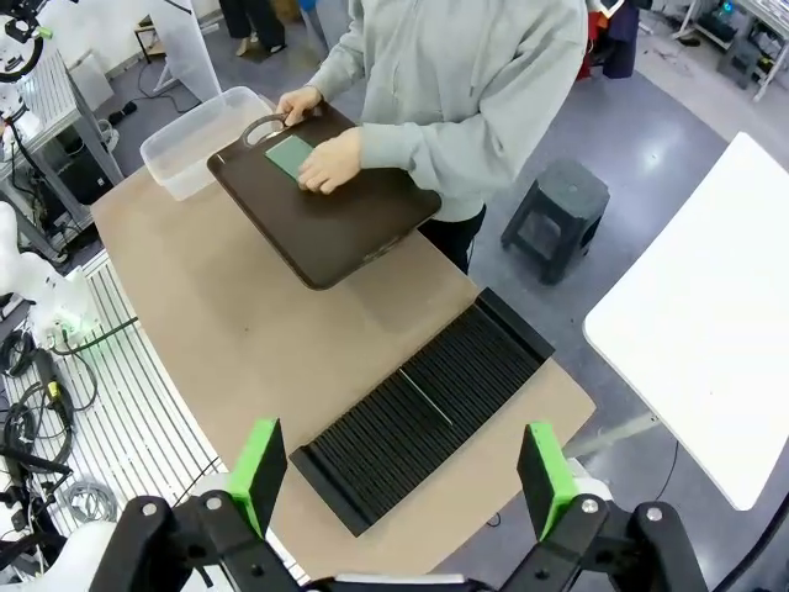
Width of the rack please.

Best guess: 17.5 cm.

